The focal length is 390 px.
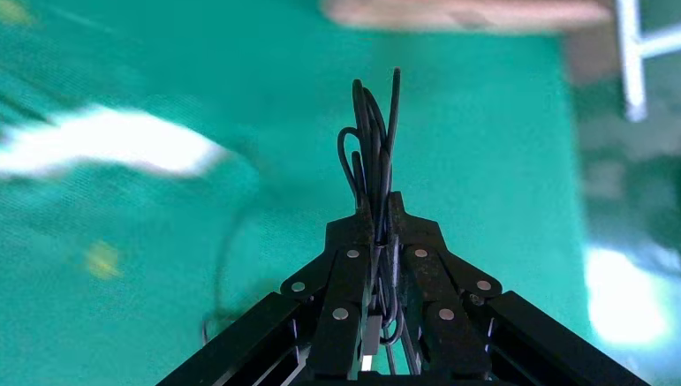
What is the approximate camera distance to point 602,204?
1.098 ft

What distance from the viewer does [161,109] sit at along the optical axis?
20.9cm

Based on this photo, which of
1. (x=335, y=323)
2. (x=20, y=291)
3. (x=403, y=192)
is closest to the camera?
(x=335, y=323)

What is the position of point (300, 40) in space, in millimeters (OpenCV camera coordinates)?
(-24, -91, 232)

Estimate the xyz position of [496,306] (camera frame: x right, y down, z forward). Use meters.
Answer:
(0.038, 0.027, 0.091)

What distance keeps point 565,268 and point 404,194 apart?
173mm

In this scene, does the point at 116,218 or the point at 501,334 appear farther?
the point at 116,218

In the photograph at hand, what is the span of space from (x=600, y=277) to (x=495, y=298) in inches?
12.69

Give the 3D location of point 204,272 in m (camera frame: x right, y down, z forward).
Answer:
(-0.077, 0.045, 0.221)

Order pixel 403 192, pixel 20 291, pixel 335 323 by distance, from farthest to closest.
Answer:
pixel 403 192, pixel 20 291, pixel 335 323

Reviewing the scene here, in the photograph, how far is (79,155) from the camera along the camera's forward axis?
19.8 cm

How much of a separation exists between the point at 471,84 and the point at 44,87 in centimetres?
25.5

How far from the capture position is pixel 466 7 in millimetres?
236

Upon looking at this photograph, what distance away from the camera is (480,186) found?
0.28 meters

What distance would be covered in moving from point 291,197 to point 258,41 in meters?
0.09

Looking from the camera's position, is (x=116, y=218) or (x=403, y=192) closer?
(x=116, y=218)

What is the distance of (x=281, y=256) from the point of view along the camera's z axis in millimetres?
236

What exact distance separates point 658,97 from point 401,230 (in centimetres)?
37.6

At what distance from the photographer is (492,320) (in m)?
0.09

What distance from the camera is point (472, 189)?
0.924ft

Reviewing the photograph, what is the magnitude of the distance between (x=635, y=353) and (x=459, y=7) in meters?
0.37

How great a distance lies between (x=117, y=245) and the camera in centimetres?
20.6

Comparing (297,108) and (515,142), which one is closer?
(297,108)
